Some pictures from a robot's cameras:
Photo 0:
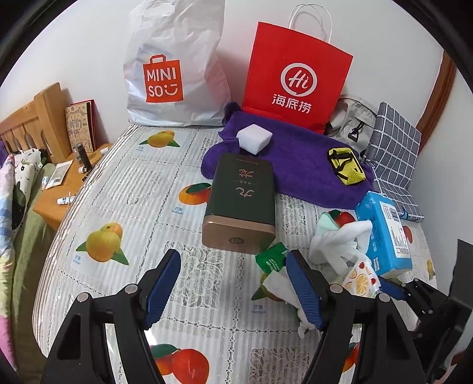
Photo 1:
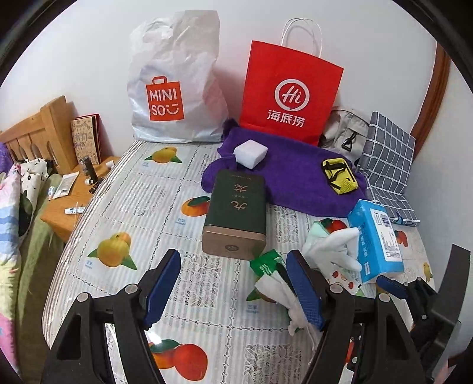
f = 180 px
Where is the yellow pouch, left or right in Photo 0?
Right
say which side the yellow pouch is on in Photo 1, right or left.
Right
